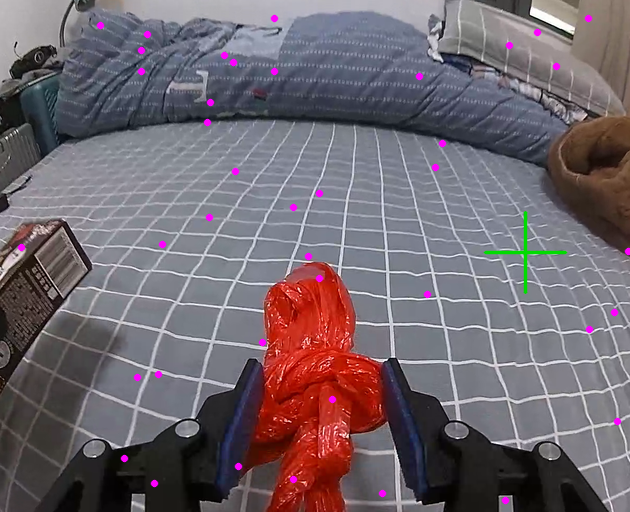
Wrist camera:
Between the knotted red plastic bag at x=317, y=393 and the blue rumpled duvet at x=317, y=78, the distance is 29 inches.
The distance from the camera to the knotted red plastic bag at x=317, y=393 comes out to 4 inches.
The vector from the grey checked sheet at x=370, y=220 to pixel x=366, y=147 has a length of 12 inches.
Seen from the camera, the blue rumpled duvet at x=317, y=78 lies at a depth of 27 inches.
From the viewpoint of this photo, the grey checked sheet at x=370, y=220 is 16 inches away.
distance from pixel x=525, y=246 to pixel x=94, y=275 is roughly 22 inches
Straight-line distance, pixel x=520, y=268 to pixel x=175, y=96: 34 inches.
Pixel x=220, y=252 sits 14 inches from the camera.
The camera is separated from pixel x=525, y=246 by 15 inches.
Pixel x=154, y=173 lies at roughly 21 inches from the camera.
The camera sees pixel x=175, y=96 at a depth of 29 inches.
